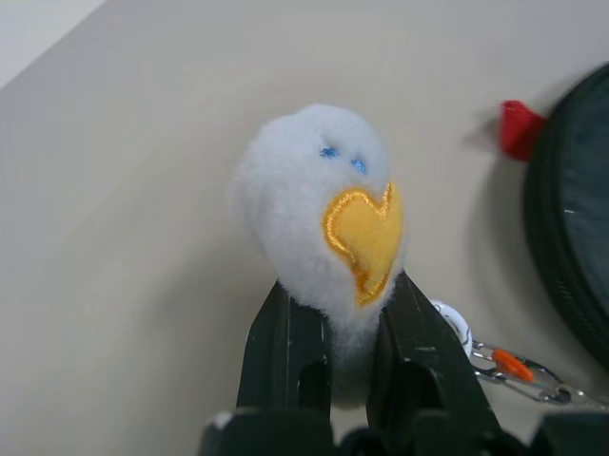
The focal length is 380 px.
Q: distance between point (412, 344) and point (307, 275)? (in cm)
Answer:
2.1 cm
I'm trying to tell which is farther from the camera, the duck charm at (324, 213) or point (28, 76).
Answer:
point (28, 76)
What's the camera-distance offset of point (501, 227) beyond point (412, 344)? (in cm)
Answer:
8.6 cm
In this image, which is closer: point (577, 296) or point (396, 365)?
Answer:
point (396, 365)
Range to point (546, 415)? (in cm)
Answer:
5.4 cm
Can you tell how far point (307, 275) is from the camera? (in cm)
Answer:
6.7 cm
